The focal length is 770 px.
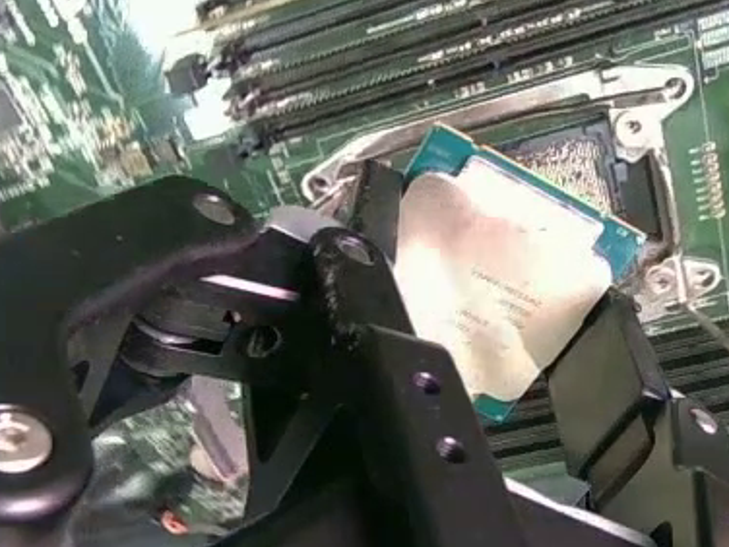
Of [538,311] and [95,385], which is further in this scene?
[538,311]

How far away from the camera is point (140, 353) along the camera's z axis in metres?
0.10

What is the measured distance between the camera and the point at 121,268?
88 millimetres

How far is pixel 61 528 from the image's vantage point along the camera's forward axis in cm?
6.3

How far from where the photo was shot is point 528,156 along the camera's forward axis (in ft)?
0.64

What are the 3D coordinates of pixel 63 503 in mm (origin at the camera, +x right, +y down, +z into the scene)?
(-23, 18, 61)

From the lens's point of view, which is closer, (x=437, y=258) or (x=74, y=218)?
(x=74, y=218)

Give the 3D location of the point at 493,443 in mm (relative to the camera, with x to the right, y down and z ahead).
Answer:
(42, 55, 246)

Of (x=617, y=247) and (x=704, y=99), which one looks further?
(x=704, y=99)

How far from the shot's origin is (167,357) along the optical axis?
10.4 centimetres

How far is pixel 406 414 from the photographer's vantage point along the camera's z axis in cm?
7.9

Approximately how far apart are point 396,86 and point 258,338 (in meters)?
0.10

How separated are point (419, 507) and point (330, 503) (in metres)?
0.01

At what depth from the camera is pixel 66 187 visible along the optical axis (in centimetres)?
22.1

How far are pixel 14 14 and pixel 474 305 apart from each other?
0.14 m

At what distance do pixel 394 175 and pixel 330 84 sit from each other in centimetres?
6.5

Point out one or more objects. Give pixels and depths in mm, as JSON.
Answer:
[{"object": "socket", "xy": [596, 165], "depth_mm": 194}, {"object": "cpu", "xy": [499, 282], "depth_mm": 143}]

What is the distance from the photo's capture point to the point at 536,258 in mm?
140
